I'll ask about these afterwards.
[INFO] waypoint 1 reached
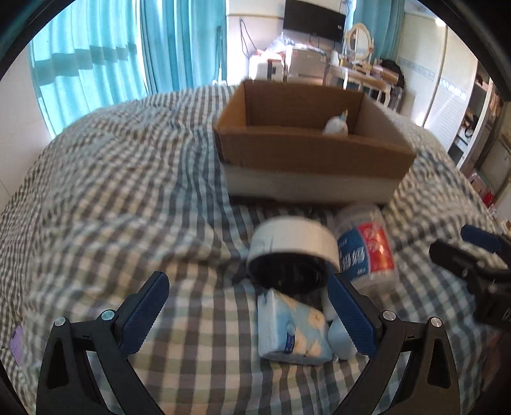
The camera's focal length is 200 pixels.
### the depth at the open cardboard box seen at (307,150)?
It's roughly 16.6 centimeters from the lens.

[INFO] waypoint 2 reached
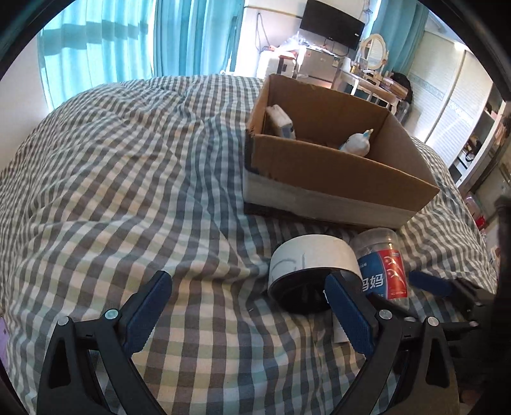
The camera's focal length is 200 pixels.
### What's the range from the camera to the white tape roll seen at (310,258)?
13.1 centimeters, roughly.

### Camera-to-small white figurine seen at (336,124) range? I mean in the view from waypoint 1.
Estimated at 25.7 centimeters.

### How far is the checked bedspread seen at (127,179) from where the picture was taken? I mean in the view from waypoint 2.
Approximately 17.4 centimeters.

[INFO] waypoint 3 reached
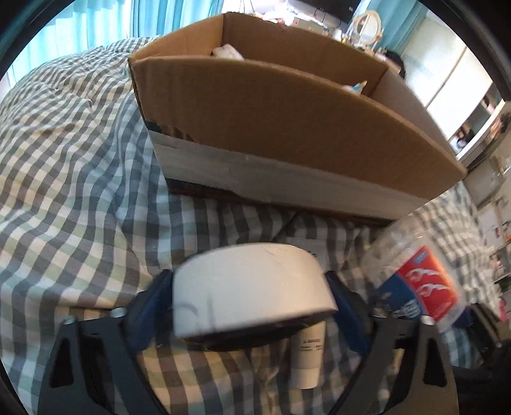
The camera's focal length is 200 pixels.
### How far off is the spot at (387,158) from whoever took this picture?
The camera is 8.1 centimeters from the spot at (387,158).

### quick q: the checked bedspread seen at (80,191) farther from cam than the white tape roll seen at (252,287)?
Yes.

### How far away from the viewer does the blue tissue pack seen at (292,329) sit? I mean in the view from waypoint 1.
The blue tissue pack seen at (292,329) sits about 12.2 centimeters away.

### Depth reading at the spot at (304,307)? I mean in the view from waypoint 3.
Looks like 6.2 centimeters.

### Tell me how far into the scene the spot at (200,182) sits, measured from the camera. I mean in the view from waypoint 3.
Its depth is about 12.5 centimeters.

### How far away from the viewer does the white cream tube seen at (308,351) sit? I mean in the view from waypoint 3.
The white cream tube seen at (308,351) sits about 10.4 centimeters away.

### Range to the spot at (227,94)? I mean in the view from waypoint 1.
Approximately 45.6 centimeters.

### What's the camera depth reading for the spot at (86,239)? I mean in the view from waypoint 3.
Depth: 9.3 centimeters.

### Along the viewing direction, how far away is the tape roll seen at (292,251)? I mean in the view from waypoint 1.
That's 13.7 centimeters.

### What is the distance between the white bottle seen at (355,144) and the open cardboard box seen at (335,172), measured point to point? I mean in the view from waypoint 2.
I get 14.6 centimeters.

